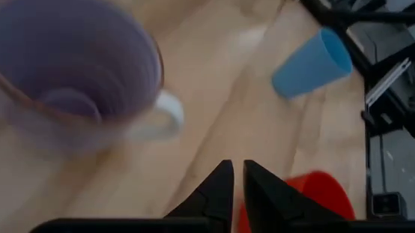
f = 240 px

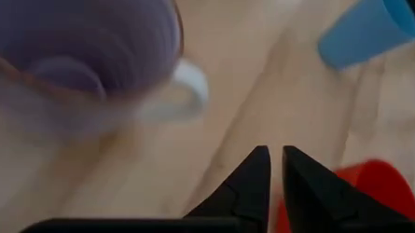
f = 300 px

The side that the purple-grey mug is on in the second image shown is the left.
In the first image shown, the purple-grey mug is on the left.
